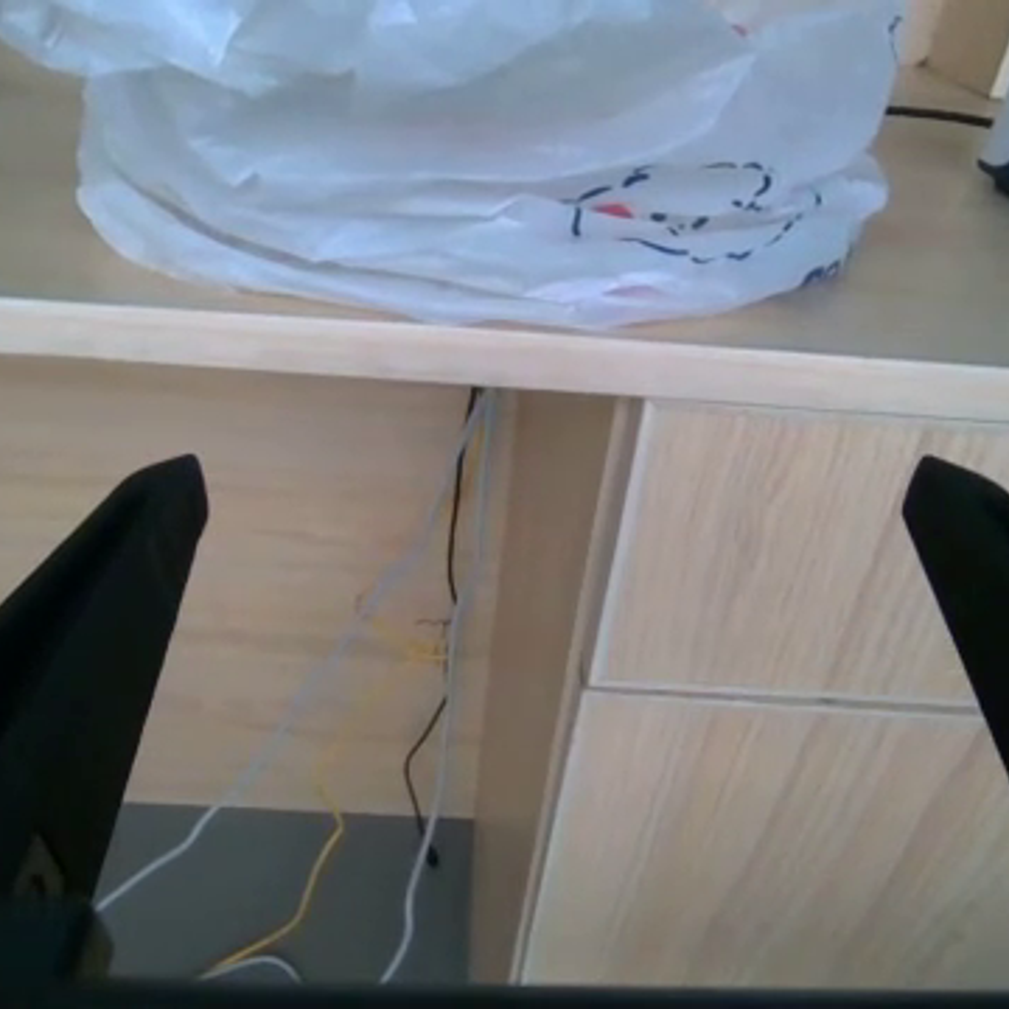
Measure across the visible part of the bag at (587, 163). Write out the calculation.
Real size ≈ 25.9 cm
Edge pixels: (79, 163), (873, 163)
Size in pixels = 873 − 79 = 794 px
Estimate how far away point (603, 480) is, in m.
0.319
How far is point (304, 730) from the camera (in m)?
1.061
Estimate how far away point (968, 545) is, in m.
0.115
